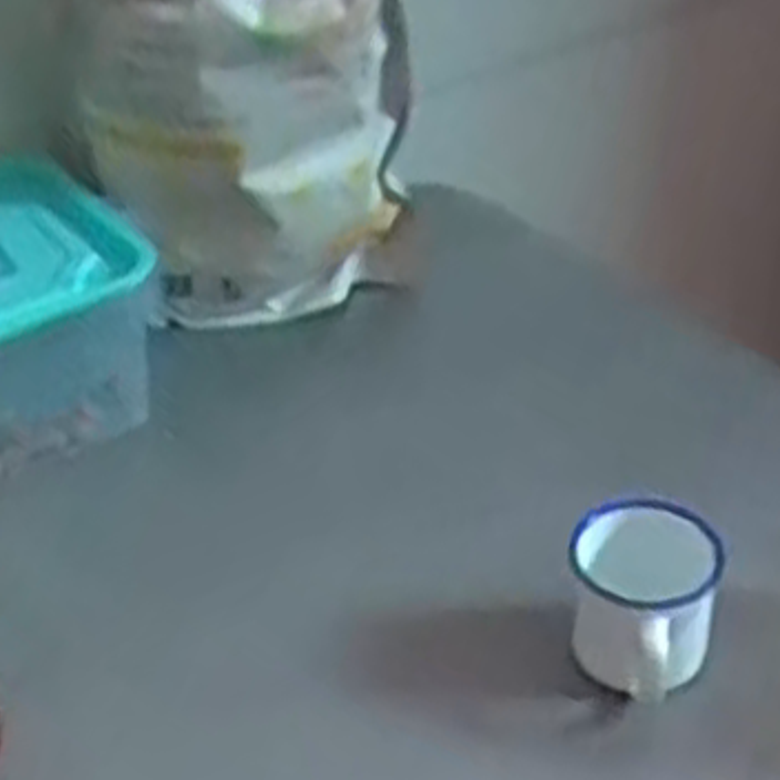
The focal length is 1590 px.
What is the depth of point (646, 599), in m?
0.643
